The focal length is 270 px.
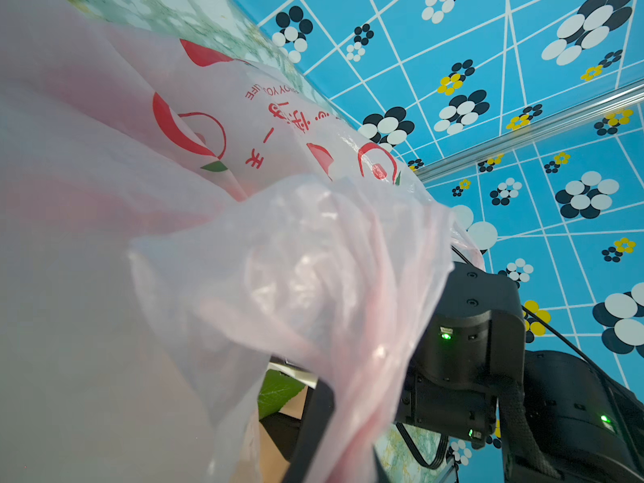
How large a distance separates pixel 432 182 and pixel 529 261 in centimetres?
34.1

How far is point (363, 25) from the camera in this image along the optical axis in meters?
0.467

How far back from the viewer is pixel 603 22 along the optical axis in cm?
45.9

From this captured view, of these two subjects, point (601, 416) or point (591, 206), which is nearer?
point (601, 416)

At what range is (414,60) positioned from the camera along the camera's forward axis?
1.736ft

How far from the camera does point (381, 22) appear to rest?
1.523 ft

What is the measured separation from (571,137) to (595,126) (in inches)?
1.93

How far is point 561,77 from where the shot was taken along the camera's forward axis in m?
0.563

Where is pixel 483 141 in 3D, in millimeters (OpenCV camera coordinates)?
(466, -270, 749)

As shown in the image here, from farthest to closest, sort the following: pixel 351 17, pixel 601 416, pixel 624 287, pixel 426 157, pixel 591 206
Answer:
pixel 426 157 > pixel 591 206 > pixel 624 287 > pixel 351 17 > pixel 601 416

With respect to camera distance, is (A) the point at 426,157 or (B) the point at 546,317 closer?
(B) the point at 546,317

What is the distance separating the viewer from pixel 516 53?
1.687 ft

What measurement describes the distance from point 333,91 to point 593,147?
2.113ft

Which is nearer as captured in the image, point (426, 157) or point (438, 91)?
point (438, 91)

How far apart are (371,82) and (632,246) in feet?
2.132

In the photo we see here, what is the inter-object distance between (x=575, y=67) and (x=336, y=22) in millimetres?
528

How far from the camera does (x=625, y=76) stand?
55.8cm

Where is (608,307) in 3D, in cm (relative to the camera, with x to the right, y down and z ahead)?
(61.2, 13.3, 56.0)

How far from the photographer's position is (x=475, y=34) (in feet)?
1.583

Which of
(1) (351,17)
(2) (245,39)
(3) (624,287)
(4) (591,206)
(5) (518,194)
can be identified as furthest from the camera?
(5) (518,194)

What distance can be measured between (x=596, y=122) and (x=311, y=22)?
2.360 ft

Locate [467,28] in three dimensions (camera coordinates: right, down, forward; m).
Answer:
(0.271, -0.371, 0.472)

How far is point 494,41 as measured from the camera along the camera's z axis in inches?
19.48
